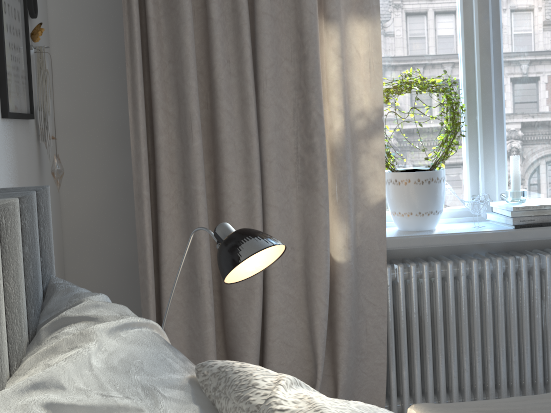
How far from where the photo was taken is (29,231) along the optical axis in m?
1.60

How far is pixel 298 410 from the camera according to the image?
1347 millimetres

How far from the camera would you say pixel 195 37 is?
9.36 feet

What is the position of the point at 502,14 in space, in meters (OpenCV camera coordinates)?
(0.84, -0.71, 3.26)

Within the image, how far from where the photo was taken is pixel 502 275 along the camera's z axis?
3.06 m

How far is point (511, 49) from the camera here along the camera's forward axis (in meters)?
3.27

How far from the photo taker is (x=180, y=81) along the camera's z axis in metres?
2.78

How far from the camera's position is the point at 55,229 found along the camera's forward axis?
9.58 feet

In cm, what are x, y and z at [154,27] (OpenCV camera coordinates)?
(-38, -56, 277)

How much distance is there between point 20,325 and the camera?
4.86 feet

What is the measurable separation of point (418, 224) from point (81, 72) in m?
1.27

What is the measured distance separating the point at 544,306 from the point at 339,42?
1.18 m

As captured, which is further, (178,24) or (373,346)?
(373,346)

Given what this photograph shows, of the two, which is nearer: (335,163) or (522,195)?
(335,163)

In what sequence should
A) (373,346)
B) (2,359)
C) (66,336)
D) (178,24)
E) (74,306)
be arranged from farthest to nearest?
(373,346)
(178,24)
(74,306)
(66,336)
(2,359)

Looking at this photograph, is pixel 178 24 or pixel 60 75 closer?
pixel 178 24

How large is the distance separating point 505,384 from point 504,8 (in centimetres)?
136

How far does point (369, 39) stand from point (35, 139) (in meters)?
1.10

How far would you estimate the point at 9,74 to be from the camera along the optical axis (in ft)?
7.42

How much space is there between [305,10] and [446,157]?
781 mm

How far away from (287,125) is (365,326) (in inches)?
28.4

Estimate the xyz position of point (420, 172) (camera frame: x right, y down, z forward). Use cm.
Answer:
(50, -12, 303)

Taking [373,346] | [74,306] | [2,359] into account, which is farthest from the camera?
[373,346]
